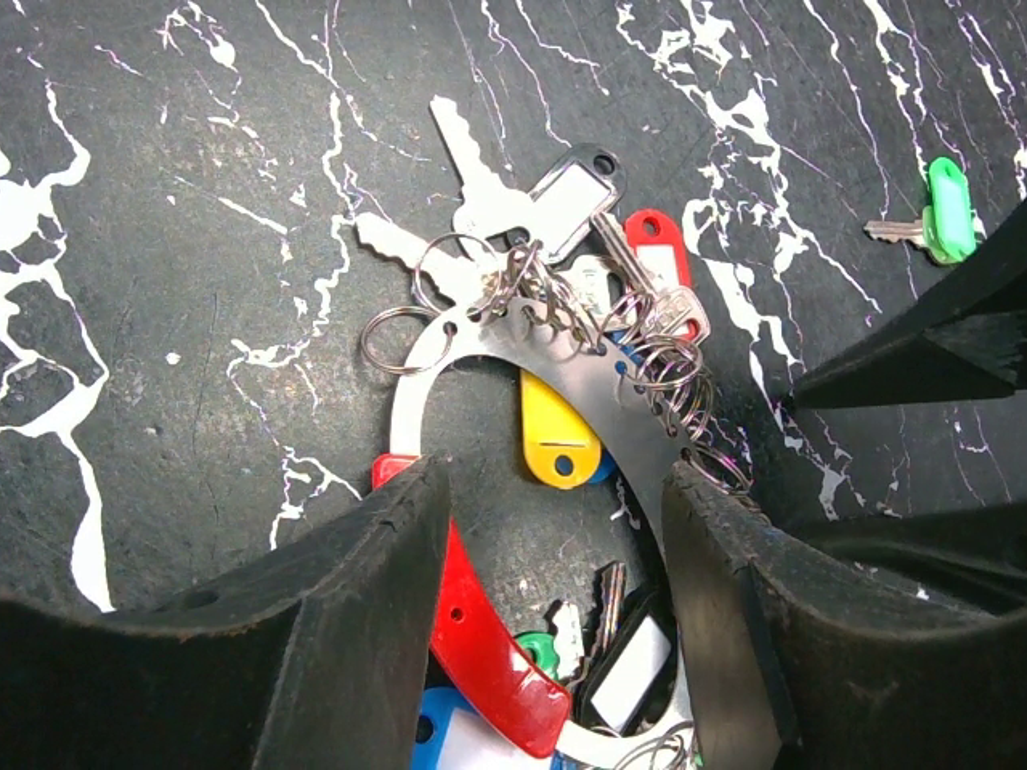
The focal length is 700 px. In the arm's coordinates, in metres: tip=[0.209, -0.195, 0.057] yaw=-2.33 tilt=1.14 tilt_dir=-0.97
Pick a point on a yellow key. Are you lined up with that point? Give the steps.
Yellow key: pixel (564, 448)
Spot straight below the gripper: (486, 488)
Gap right in the image ≈ 0.019 m
Gap up in the image ≈ 0.012 m
Image right, in the arm's axes = (cos(yaw), sin(yaw)) = (cos(-2.33), sin(-2.33)) = (-0.688, -0.725)
Image up, in the arm's axes = (-sin(yaw), cos(yaw)) = (0.725, -0.688)
Move = gap right × image right + gap up × image up = 0.019 × (-0.688, -0.725) + 0.012 × (0.725, -0.688) = (-0.004, -0.022) m
Target = tip + move = (0.209, -0.195) + (-0.004, -0.022) = (0.205, -0.217) m
Length of the move = √((-0.004)² + (-0.022)²) = 0.022 m
Lined up (within 0.02 m)? 0.022 ≥ 0.02, so no
